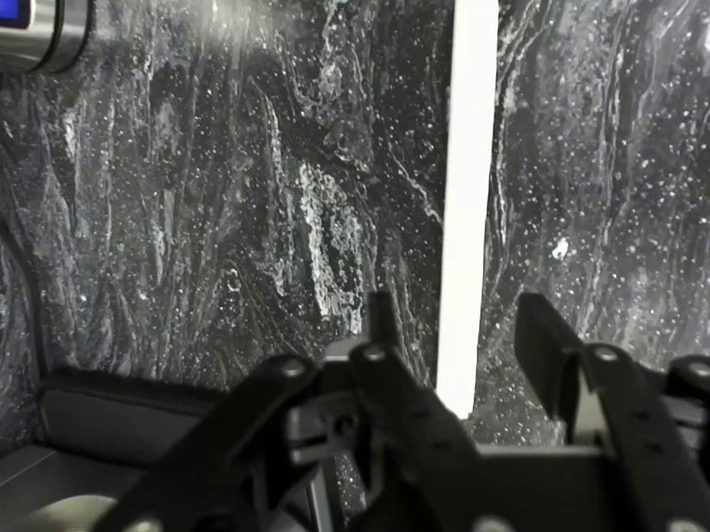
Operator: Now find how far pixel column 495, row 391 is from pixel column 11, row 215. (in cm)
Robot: 38.6 cm
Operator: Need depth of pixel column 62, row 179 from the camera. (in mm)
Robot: 391 mm
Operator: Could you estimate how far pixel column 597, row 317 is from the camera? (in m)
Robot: 0.235 m
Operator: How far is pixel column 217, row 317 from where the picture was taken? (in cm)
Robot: 35.0 cm
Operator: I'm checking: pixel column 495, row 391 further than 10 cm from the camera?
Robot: Yes
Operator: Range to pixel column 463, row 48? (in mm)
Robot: 234 mm
